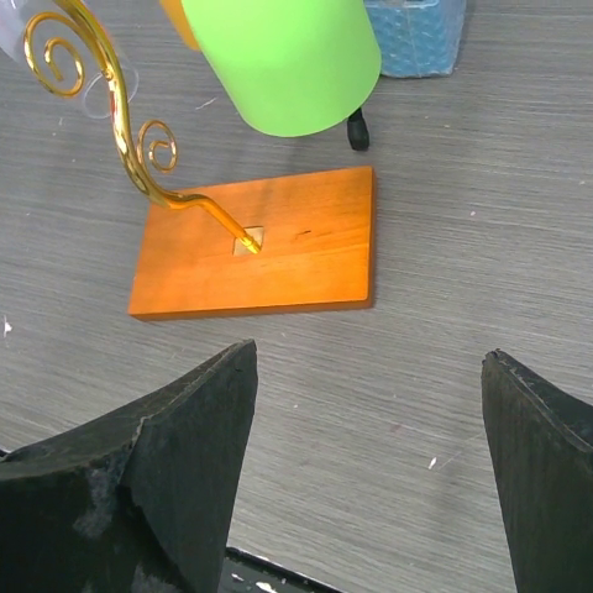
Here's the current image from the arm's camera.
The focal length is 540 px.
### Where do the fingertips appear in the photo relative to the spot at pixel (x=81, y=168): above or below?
below

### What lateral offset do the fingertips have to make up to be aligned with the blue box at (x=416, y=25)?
3.7 centimetres to the right

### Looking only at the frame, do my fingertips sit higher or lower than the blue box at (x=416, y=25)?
lower

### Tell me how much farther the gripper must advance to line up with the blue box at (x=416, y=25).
37.8 centimetres

